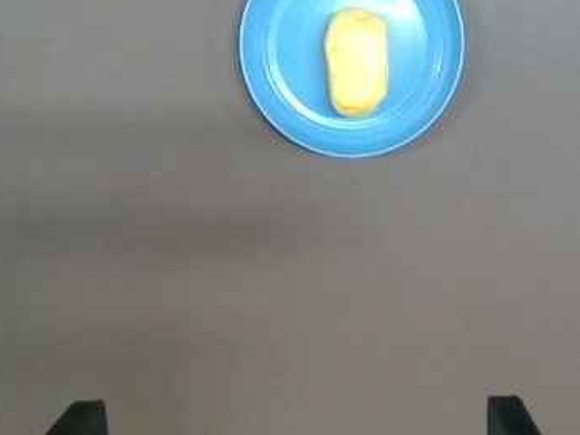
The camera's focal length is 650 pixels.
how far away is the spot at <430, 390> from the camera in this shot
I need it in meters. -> 0.666 metres from the camera.
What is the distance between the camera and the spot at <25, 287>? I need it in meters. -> Somewhere near 0.672 metres.
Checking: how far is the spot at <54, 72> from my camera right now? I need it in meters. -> Looks like 0.607 metres.
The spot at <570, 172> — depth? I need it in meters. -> That's 0.589 metres.
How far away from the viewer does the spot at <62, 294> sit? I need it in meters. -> Its depth is about 0.670 metres.
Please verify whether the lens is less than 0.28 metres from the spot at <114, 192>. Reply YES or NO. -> NO
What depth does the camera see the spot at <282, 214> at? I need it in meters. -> Estimated at 0.626 metres.
